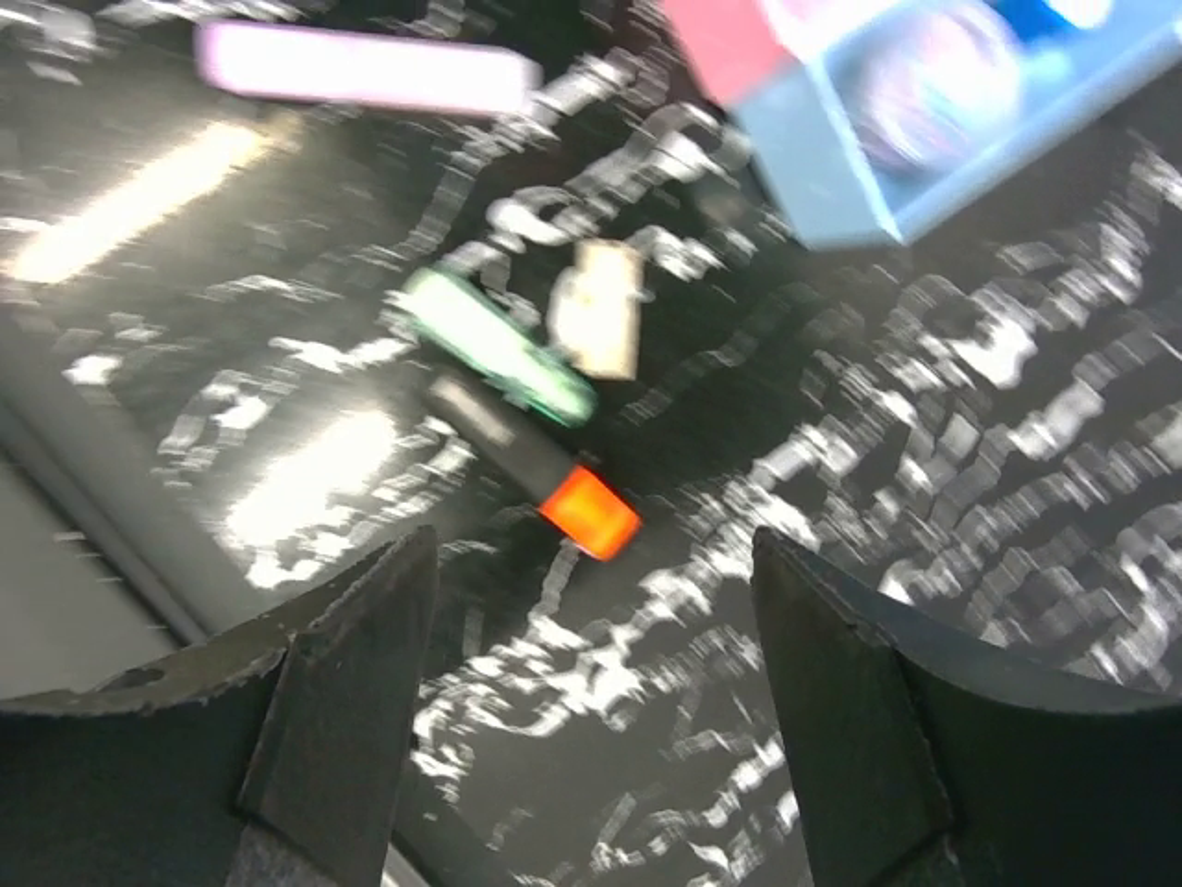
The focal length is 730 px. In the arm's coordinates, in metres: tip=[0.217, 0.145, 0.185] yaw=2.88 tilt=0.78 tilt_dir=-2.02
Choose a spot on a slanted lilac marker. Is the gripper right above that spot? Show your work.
Slanted lilac marker: at (252, 60)
Where the gripper would land: (526, 457)
Gap right in the picture ≈ -0.100 m
Gap up in the picture ≈ 0.152 m
Picture right, in the arm's axes = (cos(yaw), sin(yaw)) = (cos(2.88), sin(2.88)) = (-0.966, 0.259)
Picture up, in the arm's axes = (-sin(yaw), cos(yaw)) = (-0.259, -0.966)
Move = gap right × picture right + gap up × picture up = -0.100 × (-0.966, 0.259) + 0.152 × (-0.259, -0.966) = (0.057, -0.173) m
New position = tip + move = (0.217, 0.145) + (0.057, -0.173) = (0.274, -0.028) m
Length of the move = √(0.057² + (-0.173)²) = 0.182 m
Lined up (within 0.02 m)? 0.182 ≥ 0.02, so no
